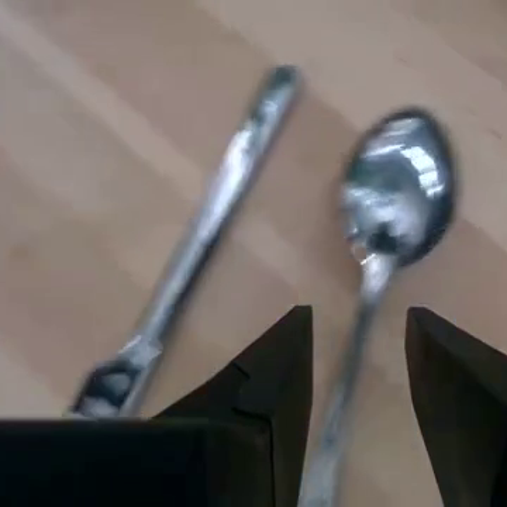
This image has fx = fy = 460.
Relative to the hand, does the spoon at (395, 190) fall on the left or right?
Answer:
right
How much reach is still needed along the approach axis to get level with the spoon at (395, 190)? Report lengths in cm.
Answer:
6.2
